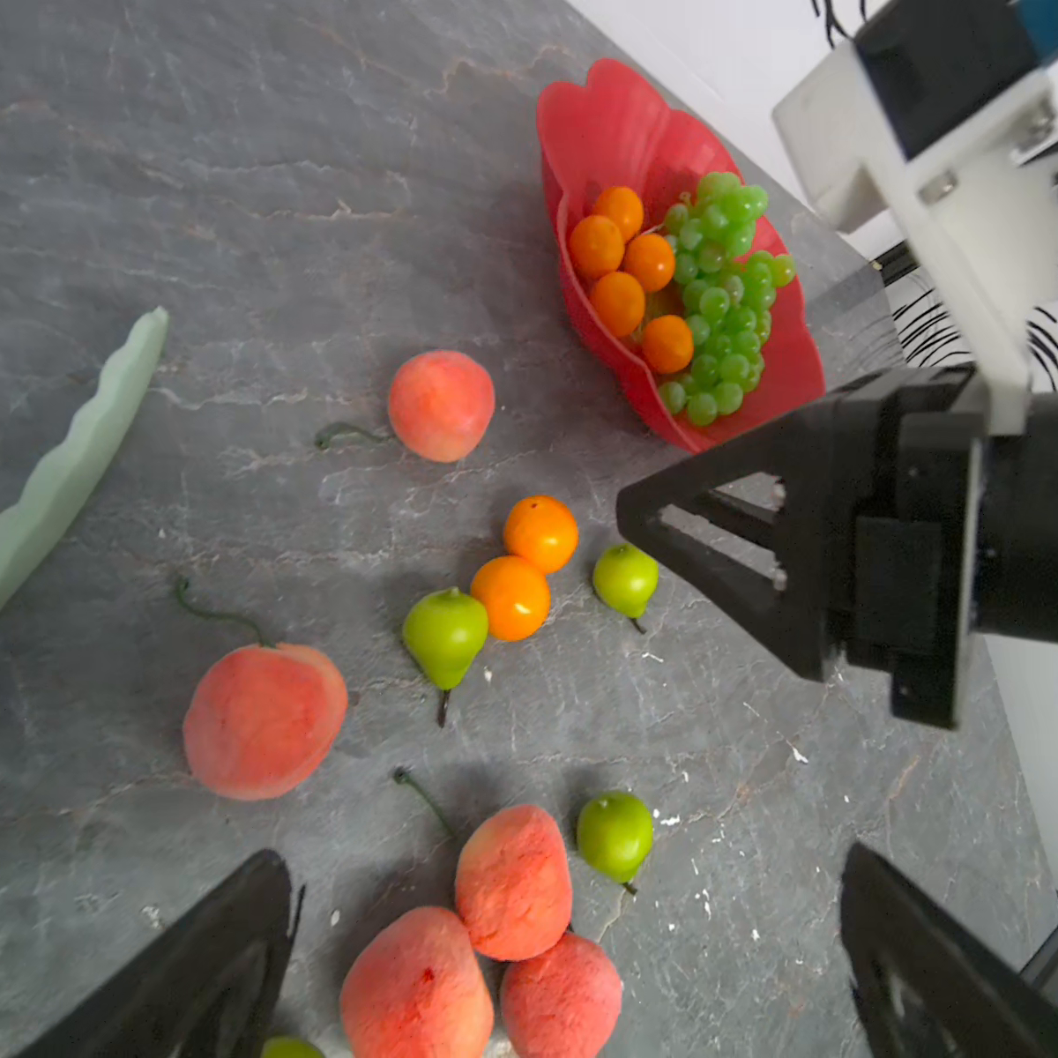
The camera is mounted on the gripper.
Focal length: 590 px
How wide must the gripper open to fit around the peach at pixel x=512, y=865 (centimetres)? A rough figure will do.
Answer:
4 cm
Please estimate how far the red bowl at pixel x=612, y=134 lies from the peach at pixel x=512, y=865. In centimetres, please. A rough figure will do.
Answer:
38 cm
